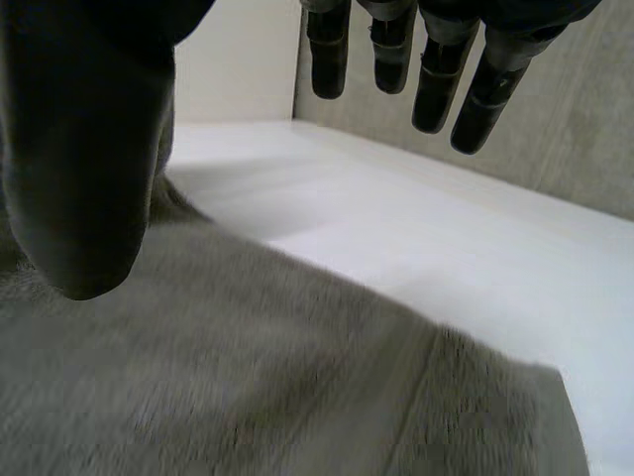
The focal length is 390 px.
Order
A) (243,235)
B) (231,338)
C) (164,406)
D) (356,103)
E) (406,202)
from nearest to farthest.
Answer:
(164,406) → (231,338) → (243,235) → (406,202) → (356,103)

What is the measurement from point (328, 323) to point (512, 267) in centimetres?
21.5

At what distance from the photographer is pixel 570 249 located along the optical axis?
16.56 inches

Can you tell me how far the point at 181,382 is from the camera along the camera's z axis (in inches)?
7.80

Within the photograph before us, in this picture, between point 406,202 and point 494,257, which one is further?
point 406,202

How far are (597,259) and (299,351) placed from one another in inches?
14.08

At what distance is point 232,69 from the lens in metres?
0.789

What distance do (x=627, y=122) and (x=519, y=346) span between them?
0.418m

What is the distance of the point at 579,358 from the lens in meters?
0.266

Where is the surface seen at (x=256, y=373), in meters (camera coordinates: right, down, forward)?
(-0.031, 0.074, 0.208)

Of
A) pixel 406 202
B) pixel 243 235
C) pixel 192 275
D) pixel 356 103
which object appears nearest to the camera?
pixel 192 275

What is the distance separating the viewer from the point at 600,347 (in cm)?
28.1

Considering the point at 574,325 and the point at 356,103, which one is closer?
the point at 574,325

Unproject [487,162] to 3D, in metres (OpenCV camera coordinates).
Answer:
(0.289, -0.121, 0.646)

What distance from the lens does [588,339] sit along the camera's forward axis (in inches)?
11.29

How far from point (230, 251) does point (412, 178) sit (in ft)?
1.180

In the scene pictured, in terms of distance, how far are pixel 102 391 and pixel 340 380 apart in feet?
0.392

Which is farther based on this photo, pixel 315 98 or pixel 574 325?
pixel 315 98

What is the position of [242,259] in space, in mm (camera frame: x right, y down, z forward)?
(-58, 20, 320)

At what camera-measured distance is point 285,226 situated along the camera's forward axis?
39.6 cm

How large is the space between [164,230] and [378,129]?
1.823ft

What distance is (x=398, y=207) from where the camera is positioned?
0.474 meters

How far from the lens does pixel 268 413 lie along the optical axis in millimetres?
187
